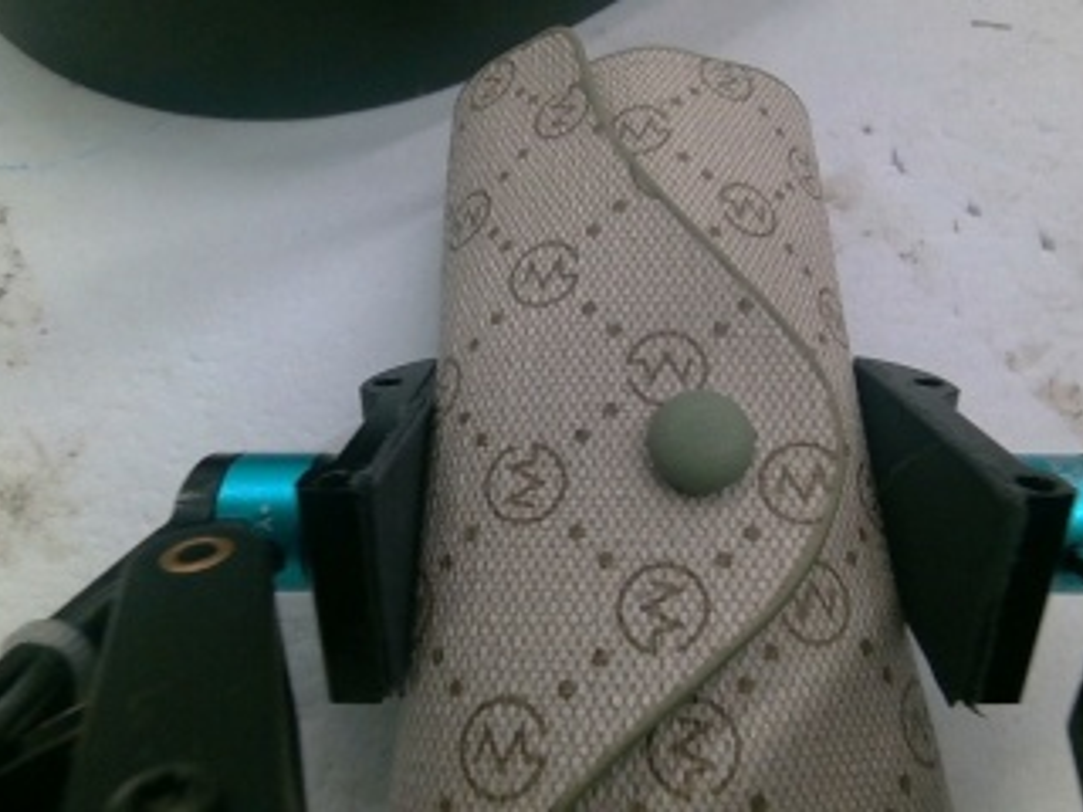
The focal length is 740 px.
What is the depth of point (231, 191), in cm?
13.2
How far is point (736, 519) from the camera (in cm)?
7.4
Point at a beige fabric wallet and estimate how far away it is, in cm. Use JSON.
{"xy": [648, 255], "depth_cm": 8.8}
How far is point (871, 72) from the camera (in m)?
0.149
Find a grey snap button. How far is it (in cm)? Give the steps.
Pixel: (698, 444)
Endpoints: (648, 443), (756, 443)
Size in the image = 756 − 648 = 108 px
Real size ≈ 1.1 cm
Depth = focal length × real size / size in the image = 740 × 1.1 / 108 = 7.5 cm
